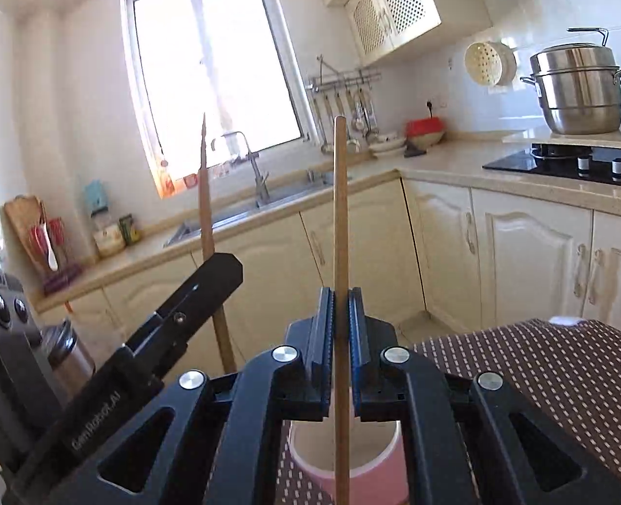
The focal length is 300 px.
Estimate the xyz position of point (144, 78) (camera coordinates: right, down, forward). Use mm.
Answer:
(-994, -957, 1334)

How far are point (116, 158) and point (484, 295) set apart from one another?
71.35 inches

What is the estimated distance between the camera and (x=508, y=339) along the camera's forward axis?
31.5 centimetres

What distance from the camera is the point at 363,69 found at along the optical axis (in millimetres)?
1507

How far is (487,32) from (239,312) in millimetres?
1610

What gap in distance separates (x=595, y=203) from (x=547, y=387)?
0.417 metres

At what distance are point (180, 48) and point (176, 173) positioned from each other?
752 millimetres

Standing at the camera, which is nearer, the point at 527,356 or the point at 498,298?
the point at 527,356

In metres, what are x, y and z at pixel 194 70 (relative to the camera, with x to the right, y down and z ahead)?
(-0.692, -1.004, 1.399)

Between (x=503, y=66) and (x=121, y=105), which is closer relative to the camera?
(x=503, y=66)

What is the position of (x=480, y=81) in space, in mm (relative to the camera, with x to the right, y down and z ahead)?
(775, -774, 1060)

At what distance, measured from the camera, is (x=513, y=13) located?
2.332ft

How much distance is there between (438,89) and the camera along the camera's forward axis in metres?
1.416

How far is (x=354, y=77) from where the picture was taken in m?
1.511

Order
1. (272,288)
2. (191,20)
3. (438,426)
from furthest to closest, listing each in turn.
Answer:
(191,20) → (272,288) → (438,426)

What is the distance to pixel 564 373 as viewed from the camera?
8.87 inches

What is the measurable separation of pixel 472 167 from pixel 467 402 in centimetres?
93.9

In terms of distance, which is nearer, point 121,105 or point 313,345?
point 313,345

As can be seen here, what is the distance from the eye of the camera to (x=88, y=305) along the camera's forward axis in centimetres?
97.5

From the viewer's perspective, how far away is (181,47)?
133.7cm

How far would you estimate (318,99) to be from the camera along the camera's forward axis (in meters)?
1.517

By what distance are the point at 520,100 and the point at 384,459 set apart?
139.7 centimetres

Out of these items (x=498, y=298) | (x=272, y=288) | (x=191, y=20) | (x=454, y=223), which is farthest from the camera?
(x=191, y=20)
